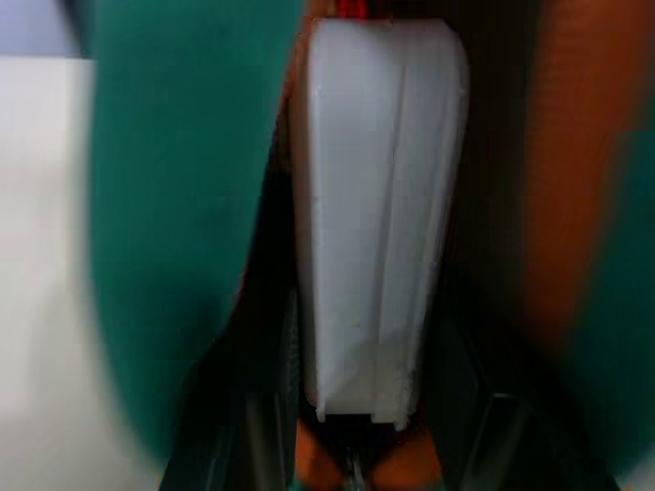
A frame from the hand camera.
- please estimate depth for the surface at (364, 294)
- 7 cm.
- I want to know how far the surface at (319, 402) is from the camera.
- 8 cm.
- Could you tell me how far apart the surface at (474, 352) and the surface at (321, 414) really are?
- 3 cm.
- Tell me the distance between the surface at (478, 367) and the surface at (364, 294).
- 2 cm.
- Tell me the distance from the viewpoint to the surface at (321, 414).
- 8 cm.
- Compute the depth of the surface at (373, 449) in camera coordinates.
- 8 cm.
